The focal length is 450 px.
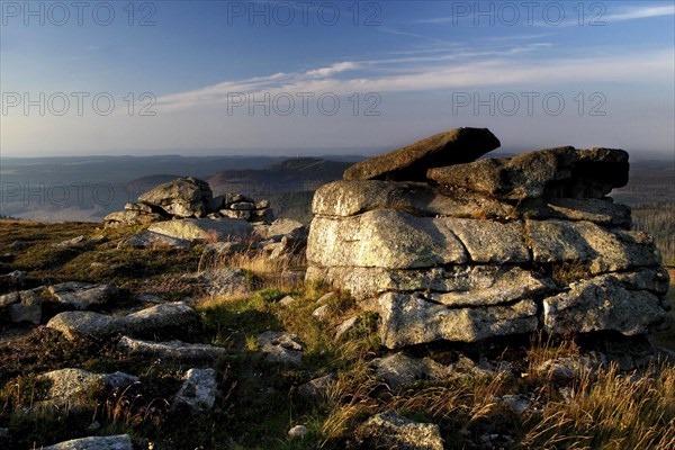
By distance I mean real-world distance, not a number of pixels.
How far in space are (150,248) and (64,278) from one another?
8.86 metres

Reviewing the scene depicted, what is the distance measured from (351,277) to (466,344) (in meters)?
3.91

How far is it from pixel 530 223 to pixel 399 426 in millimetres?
7810

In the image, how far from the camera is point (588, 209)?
13.9m

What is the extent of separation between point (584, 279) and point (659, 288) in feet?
7.11

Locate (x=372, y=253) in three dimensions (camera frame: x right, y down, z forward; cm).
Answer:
(101, 82, 1287)

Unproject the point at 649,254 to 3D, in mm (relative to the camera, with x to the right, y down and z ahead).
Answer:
(8713, 832, 12617)

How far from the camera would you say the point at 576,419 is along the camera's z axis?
8594 millimetres

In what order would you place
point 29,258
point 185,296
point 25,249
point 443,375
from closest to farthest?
point 443,375 < point 185,296 < point 29,258 < point 25,249

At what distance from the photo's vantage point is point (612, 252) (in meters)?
12.4

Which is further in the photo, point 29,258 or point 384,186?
point 29,258

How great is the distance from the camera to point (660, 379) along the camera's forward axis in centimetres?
973

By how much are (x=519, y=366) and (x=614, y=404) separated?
7.23 ft

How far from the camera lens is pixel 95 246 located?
31.8m

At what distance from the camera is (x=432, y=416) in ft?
28.1

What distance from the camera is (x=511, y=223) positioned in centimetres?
1316

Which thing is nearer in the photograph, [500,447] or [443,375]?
[500,447]

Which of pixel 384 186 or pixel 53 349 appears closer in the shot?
pixel 53 349

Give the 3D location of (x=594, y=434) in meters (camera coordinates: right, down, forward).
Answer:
(4.71, 3.85, 8.29)

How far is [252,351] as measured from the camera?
1120cm

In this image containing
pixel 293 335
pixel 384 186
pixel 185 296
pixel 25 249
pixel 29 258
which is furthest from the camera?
pixel 25 249

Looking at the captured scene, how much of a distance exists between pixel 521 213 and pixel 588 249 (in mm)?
2028

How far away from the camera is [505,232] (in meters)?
12.9
